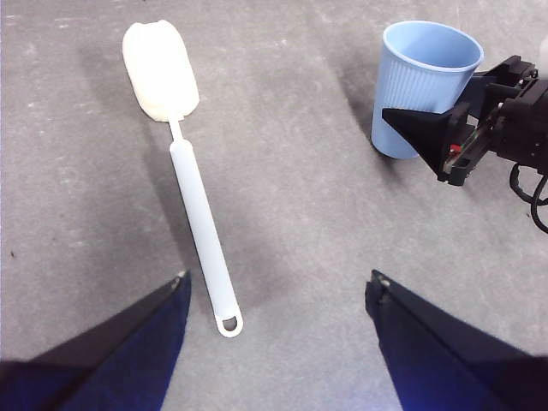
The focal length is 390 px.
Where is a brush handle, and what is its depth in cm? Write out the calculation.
Location: (200, 218)
Endpoints: (180, 139), (233, 336)
Apparent span = sqrt((233 - 180)**2 + (336 - 139)**2) = 204 px
Physical span ~ 16.6 cm
Depth = focal length * physical span / apparent span = 390 * 16.6 / 204 = 31.7 cm
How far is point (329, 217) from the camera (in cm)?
36.2
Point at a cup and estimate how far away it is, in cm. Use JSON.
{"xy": [432, 53], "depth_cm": 36.9}
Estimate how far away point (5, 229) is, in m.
0.29
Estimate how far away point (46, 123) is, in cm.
33.6
